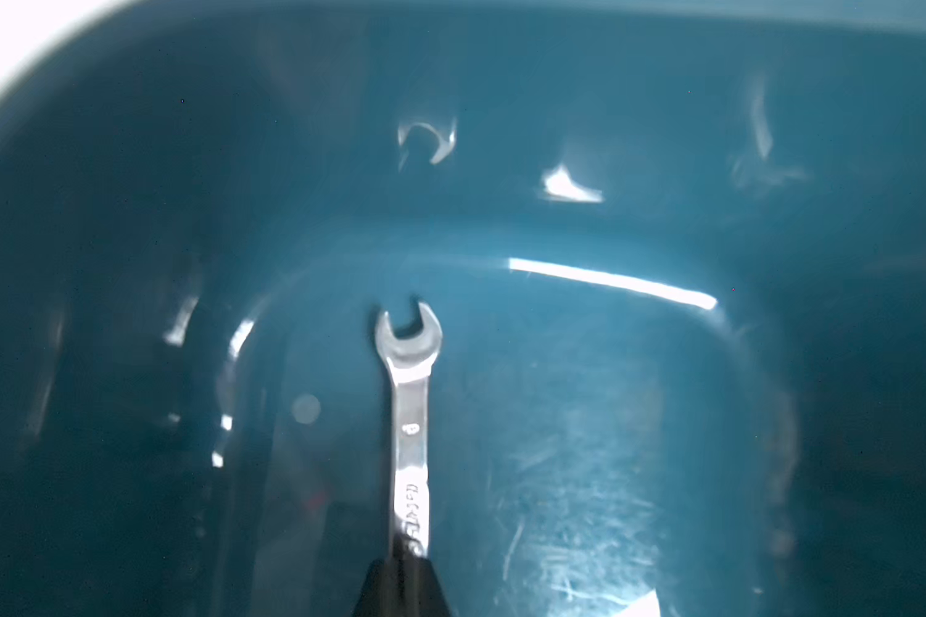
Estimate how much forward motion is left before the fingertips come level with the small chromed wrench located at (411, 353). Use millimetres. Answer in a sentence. The small chromed wrench located at (411, 353) lies ahead of the gripper tips, along the gripper axis, by 21 mm.
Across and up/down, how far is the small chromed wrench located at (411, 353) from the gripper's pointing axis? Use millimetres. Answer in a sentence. In the gripper's frame, pointing the fingers straight at the small chromed wrench located at (411, 353) calls for a shift of 2 mm to the right and 43 mm up.
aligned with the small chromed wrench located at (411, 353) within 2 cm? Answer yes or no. No.
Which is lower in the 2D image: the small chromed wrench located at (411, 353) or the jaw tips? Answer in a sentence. In the 2D image, the jaw tips appear lower than the small chromed wrench located at (411, 353).
